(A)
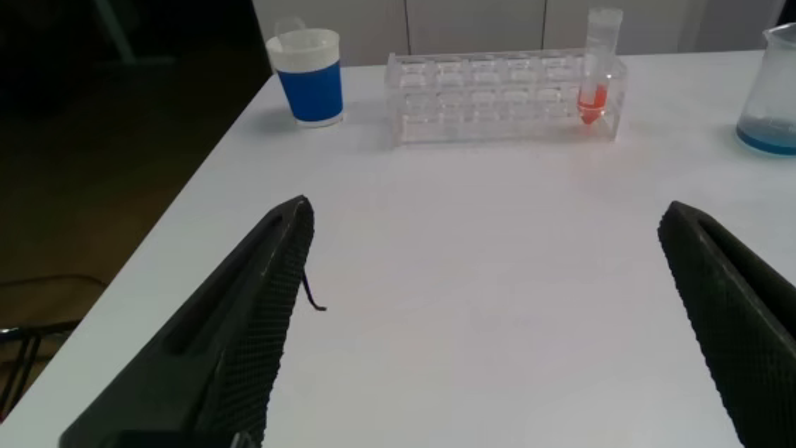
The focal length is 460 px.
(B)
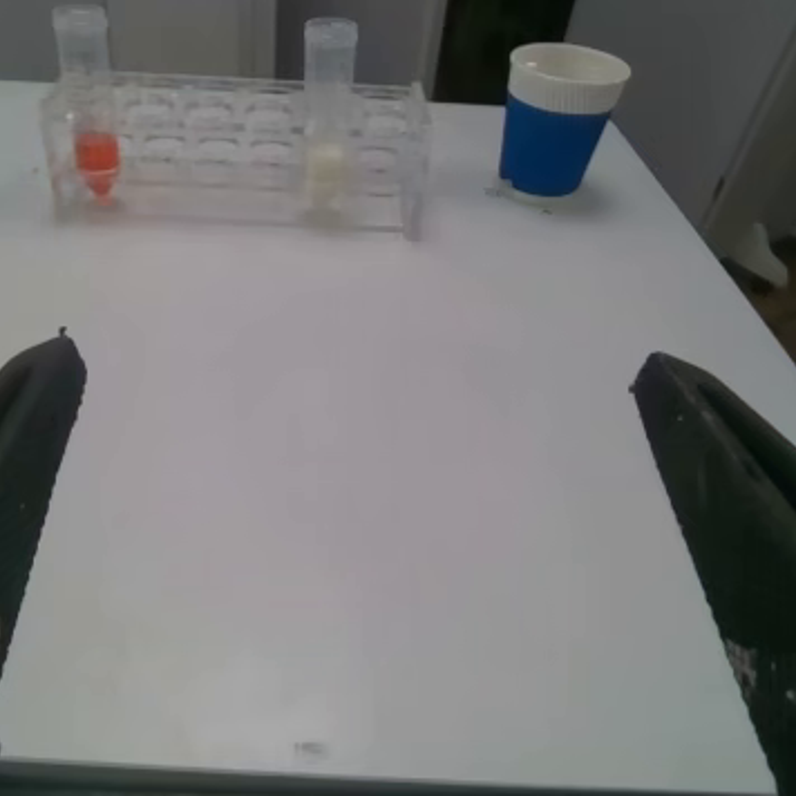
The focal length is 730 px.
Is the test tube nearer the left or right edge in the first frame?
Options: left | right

right

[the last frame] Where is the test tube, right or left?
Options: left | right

left

